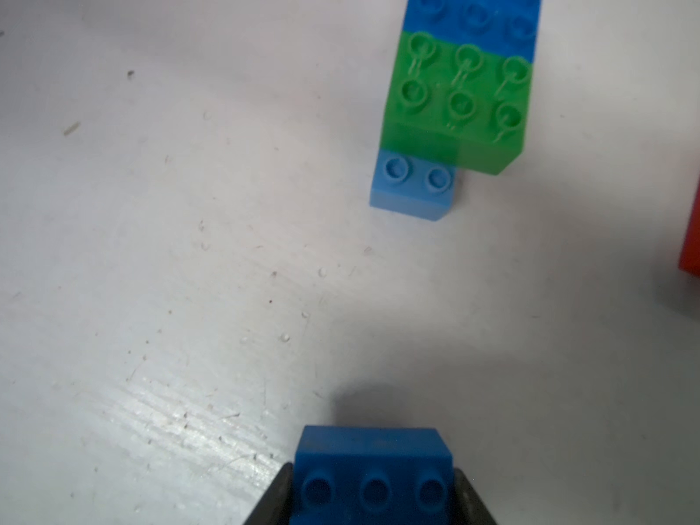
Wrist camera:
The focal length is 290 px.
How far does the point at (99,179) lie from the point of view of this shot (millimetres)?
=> 133 millimetres
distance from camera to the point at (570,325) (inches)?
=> 4.8 inches
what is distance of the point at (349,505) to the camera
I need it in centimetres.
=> 7.9 centimetres
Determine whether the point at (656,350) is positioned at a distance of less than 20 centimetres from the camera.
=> yes
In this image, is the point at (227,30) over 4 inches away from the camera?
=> yes
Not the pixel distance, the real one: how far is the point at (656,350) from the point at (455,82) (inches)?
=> 5.5 inches
